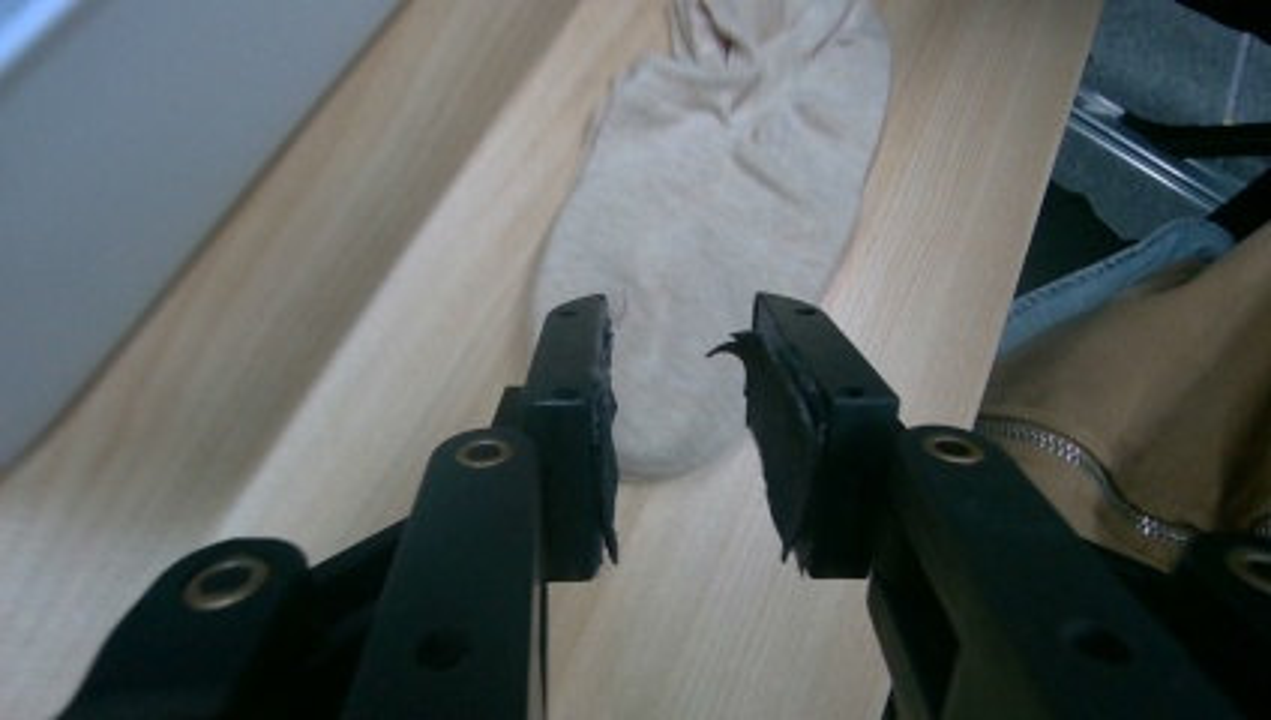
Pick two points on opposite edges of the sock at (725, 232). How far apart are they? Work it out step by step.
Physical size ≈ 8.5 cm
Edge pixels: (582, 174), (832, 275)
Apparent size = √((832 - 582)² + (275 - 174)²) = 270 px
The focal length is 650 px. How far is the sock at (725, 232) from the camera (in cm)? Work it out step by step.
Depth = focal length · physical size / apparent size = 650 · 8.5 / 270 = 20.5 cm
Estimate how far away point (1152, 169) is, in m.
1.197
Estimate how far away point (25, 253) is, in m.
0.121
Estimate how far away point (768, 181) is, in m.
0.207
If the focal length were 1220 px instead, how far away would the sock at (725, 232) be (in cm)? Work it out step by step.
Depth = focal length · physical size / apparent size = 1220 · 8.5 / 270 = 38.4 cm
